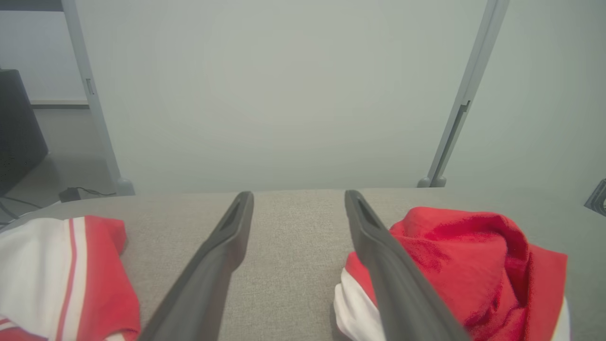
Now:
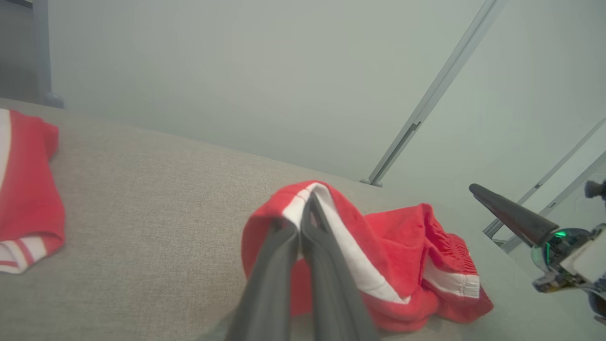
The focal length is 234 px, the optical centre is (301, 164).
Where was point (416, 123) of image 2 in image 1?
[465, 103]
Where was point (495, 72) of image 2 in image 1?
[542, 19]
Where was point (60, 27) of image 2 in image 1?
[114, 124]
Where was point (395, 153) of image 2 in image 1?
[450, 142]
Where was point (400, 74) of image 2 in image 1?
[429, 60]
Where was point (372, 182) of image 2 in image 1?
[433, 179]
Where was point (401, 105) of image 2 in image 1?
[441, 90]
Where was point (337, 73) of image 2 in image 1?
[361, 82]
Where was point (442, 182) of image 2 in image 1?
[518, 157]
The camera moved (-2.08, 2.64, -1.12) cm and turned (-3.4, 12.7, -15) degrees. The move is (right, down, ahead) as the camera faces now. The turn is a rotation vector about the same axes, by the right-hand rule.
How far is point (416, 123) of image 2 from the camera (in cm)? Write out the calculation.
In image 1: (465, 103)
Lens distortion: small
Corrected for the turn = (465, 103) rotated by (3.4, -12.7, 15) degrees = (409, 130)
Disparity in x = 409 − 416 = -7 px, too small to triangulate
Estimated depth ≈ 76.7 cm
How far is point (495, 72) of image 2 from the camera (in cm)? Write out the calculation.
In image 1: (542, 19)
Lens distortion: too large to triangulate
Estimated depth ≈ 72.8 cm
